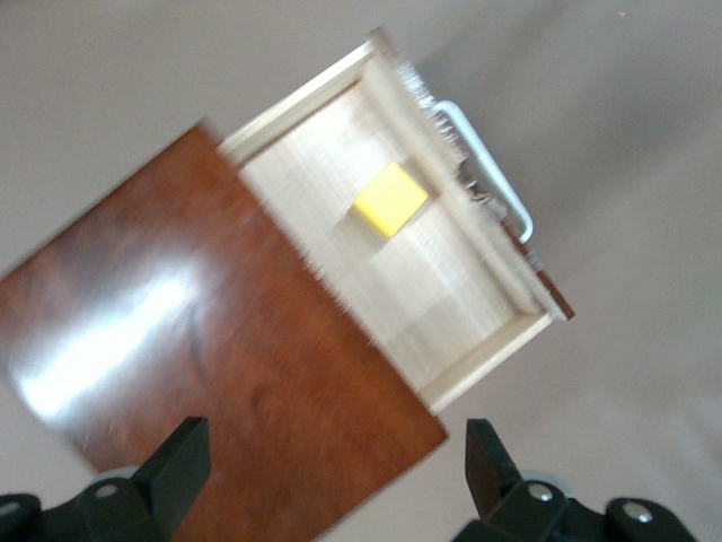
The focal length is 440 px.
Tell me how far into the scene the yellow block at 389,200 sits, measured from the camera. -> 50.8 cm
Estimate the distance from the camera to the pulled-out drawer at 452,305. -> 59.4 cm
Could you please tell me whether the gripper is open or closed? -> It is open.
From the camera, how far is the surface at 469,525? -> 8.6 cm
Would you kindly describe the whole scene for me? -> A reddish-brown wooden cabinet with a glossy top stands on a plain, light greyish surface, with its pale wooden drawer pulled out. A small yellow block lies inside the drawer, and a white handle is attached to the drawer's front. Two black gripper fingers are visible along the bottom edge of the photo.
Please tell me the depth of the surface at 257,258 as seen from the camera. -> 36.2 cm
